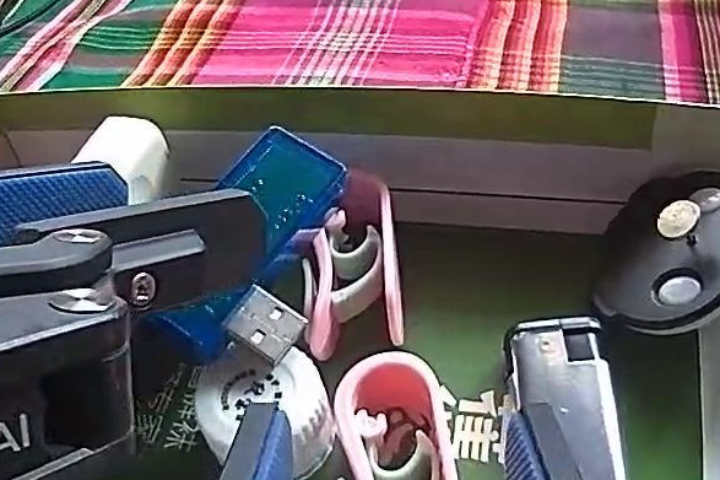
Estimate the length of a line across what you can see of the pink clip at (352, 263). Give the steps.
True span ≈ 2.1 cm
Edge pixels: (304, 268), (396, 259)
Apparent span = √((396 − 304)² + (268 − 259)²) = 92 px
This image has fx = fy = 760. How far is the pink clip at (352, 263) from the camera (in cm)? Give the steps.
Depth = focal length × true span ÷ apparent span = 760 × 2.1 ÷ 92 = 17.3 cm
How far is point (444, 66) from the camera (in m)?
0.256
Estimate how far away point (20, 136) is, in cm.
22.6
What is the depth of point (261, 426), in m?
0.110
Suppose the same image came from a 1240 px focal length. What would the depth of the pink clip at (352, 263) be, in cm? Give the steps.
Depth = focal length × true span ÷ apparent span = 1240 × 2.1 ÷ 92 = 28.3 cm
